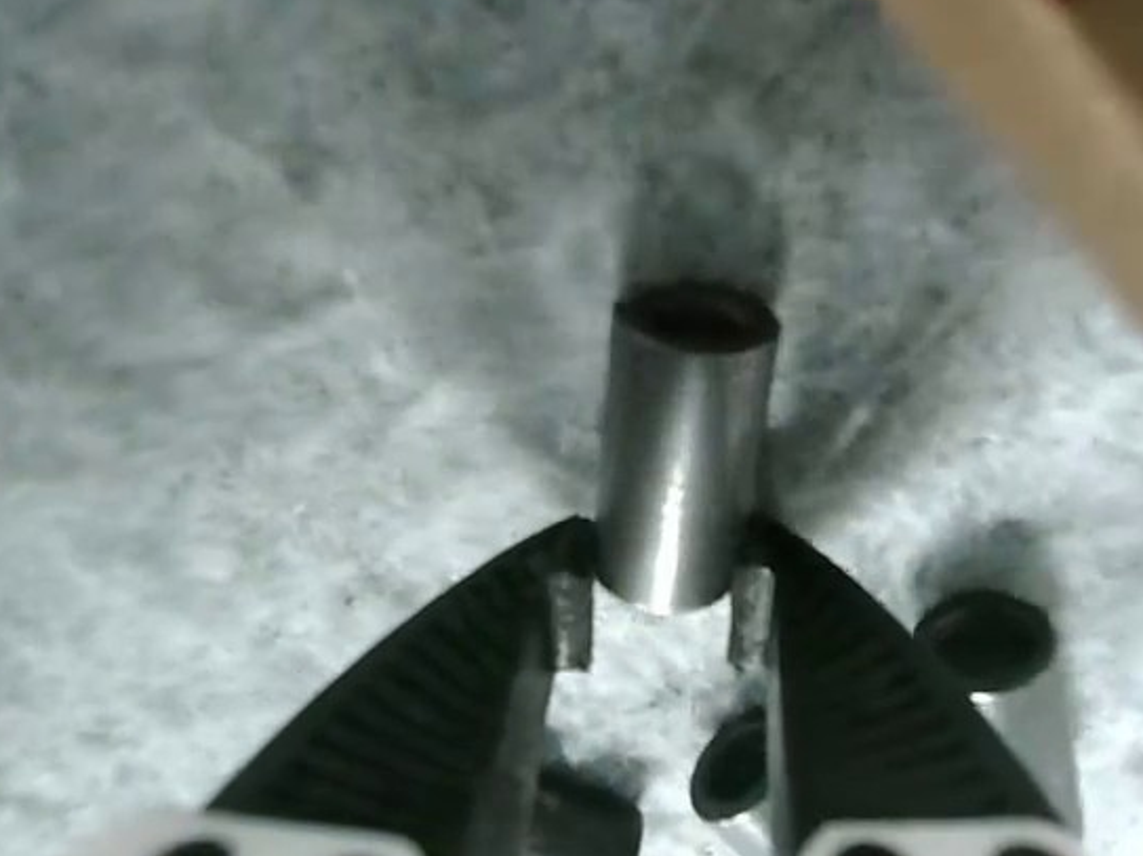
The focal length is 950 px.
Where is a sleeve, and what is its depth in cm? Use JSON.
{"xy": [687, 436], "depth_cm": 9.8}
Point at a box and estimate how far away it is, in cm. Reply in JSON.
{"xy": [1024, 141], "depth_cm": 5.0}
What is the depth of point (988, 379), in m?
0.11
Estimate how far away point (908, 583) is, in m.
0.12
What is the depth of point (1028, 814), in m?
0.08
